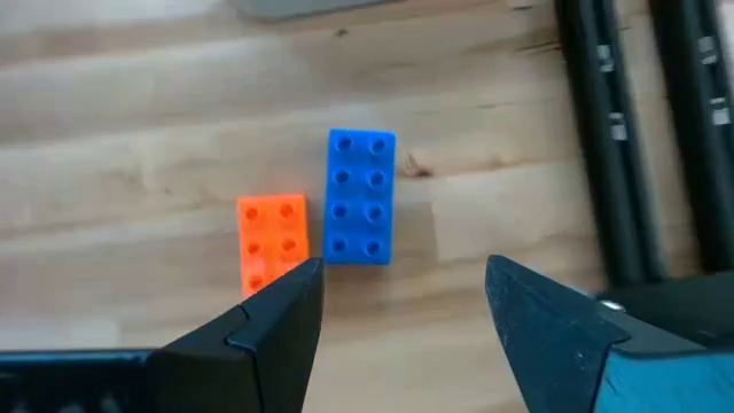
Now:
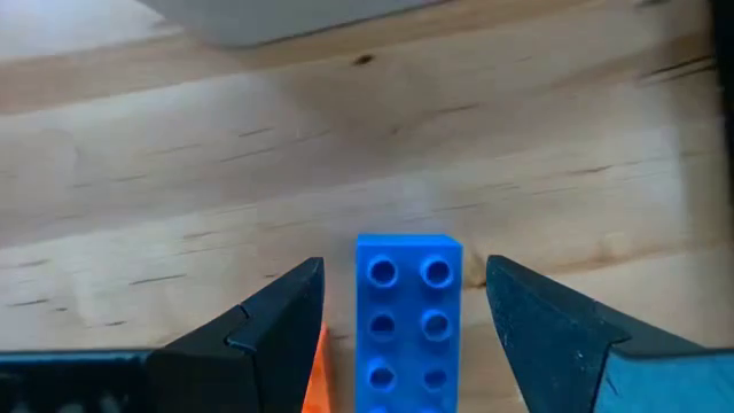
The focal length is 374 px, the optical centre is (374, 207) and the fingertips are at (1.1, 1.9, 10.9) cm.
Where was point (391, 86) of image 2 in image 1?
[359, 49]
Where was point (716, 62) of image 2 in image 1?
[560, 45]
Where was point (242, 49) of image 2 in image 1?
[266, 23]
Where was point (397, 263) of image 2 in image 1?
[354, 140]
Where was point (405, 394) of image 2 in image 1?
[355, 223]
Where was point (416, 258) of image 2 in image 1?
[366, 138]
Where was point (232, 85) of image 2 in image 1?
[257, 44]
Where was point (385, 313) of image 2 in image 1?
[344, 169]
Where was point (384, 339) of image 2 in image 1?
[343, 186]
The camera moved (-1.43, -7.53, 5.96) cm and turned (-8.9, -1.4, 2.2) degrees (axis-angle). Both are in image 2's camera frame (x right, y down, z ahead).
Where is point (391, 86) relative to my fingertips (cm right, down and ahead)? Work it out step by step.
In image 1: (359, 49)
Lens distortion: small
With the camera's turn undone = (359, 49) rotated by (8.9, 1.4, -2.2) degrees = (360, -24)
Shift in y = -24 - 86 = -110 px
Pixels from centre = -24 - 207 = -231 px
Depth = (focal length * move down - pixels from centre * move ahead) / shift = (374 * (-7.53) - (-231) * 5.96) / (-110) = (-2816.22 - (-1376.76)) / (-110) = -1439.46 / (-110) = 13.1 cm
Right of the camera = (x - centre x) * depth / focal length = (391 - 374) * 13.1 / 374 = 0.6 cm
Down from the camera = (y - centre y) * depth / focal length = (86 - 207) * 13.1 / 374 = -4.2 cm
Offset = (right, down, depth) - fingertips = (0.6, -4.2, 13.1) - (1.1, 1.9, 10.9) = (-0.5, -6.1, 2.2) cm
Between the fingers? no
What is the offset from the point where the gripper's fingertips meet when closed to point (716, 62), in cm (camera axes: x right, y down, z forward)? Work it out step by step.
In image 1: (560, 45)
Lens distortion: small
With the camera's turn undone = (560, 45) rotated by (8.9, 1.4, -2.2) degrees = (580, -41)
Shift in x = 580 - 716 = -136 px
Pixels from centre = 580 - 374 = 206 px
Depth = (focal length * move right - pixels from centre * move ahead) / shift = (374 * (-1.43) - 206 * 5.96) / (-136) = (-534.82 - 1227.76) / (-136) = -1762.58 / (-136) = 13.0 cm
Right of the camera = (x - centre x) * depth / focal length = (716 - 374) * 13.0 / 374 = 11.9 cm
Down from the camera = (y - centre y) * depth / focal length = (62 - 207) * 13.0 / 374 = -5.0 cm
Offset = (right, down, depth) - fingertips = (11.9, -5.0, 13.0) - (1.1, 1.9, 10.9) = (10.8, -6.9, 2.1) cm
Between the fingers? no
